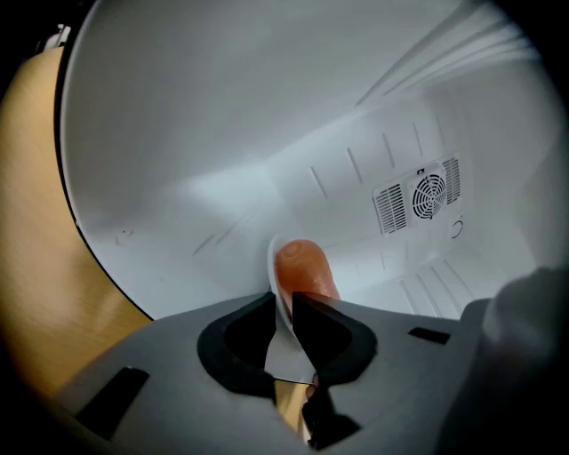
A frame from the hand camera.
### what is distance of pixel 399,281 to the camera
240 millimeters

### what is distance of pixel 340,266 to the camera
268 millimeters

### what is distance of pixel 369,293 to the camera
263 millimeters

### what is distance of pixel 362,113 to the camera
137 millimeters

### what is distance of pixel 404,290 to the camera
219 millimeters

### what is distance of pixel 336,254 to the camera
256 millimeters

